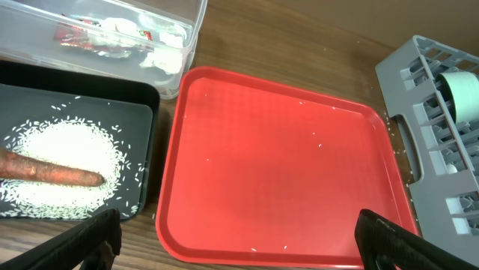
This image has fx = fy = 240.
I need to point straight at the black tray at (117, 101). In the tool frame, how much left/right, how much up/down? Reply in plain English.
To line the gripper up with the black tray at (117, 101) in its own frame, it should move 0.179 m left and 0.038 m down.
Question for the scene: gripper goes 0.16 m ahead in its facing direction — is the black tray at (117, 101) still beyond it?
Yes.
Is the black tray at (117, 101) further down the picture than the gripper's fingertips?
No.
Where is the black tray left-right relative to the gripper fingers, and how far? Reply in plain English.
Centering the tool tip on the black tray calls for a sideways translation of 0.179 m left.
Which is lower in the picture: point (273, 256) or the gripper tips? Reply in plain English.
In the picture, point (273, 256) appears lower than the gripper tips.
